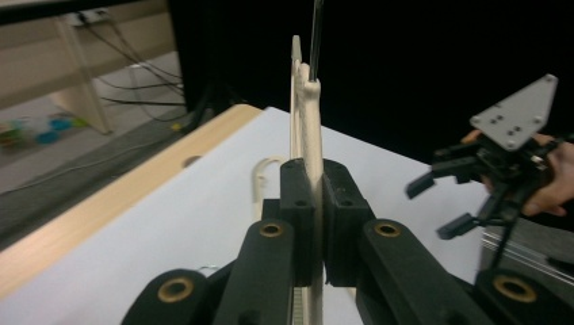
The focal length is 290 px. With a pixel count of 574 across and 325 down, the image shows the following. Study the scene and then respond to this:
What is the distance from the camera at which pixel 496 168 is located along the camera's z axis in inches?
12.66

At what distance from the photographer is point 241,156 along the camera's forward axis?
0.586 meters

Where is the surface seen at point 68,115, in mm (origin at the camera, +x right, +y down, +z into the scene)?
(-1324, -284, 1762)

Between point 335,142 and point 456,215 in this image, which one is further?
point 335,142

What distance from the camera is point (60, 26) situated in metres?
1.267

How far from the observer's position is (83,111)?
167.0 cm

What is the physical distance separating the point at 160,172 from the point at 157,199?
92 millimetres

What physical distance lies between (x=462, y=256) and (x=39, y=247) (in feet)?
2.088

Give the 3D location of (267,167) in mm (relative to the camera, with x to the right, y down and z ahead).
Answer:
(-38, 9, 564)

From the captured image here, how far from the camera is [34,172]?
4.679 ft

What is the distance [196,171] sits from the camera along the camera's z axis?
1.800ft

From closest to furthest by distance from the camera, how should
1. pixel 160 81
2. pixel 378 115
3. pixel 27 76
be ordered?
pixel 378 115 → pixel 27 76 → pixel 160 81

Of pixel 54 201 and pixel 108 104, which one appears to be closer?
pixel 54 201

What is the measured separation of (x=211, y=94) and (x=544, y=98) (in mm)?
1444

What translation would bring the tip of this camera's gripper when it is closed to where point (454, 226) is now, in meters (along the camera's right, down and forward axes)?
(0.172, 0.062, 0.204)

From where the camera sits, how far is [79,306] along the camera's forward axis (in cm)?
36.0

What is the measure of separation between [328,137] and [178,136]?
1.272 m

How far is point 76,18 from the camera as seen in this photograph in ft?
4.252

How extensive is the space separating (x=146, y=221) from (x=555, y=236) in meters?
1.586

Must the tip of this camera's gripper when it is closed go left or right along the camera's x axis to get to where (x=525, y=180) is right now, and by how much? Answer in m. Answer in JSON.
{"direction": "right", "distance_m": 0.241}

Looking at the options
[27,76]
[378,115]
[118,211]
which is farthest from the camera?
[27,76]

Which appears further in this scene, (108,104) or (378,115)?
(108,104)

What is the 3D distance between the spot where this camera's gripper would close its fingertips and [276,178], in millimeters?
433

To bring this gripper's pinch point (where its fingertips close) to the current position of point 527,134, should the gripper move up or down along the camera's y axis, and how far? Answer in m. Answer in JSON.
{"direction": "up", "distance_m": 0.035}

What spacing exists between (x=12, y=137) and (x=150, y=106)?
71.7 cm

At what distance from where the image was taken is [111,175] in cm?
143.9

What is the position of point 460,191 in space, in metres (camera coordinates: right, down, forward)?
(0.319, 0.053, 0.537)
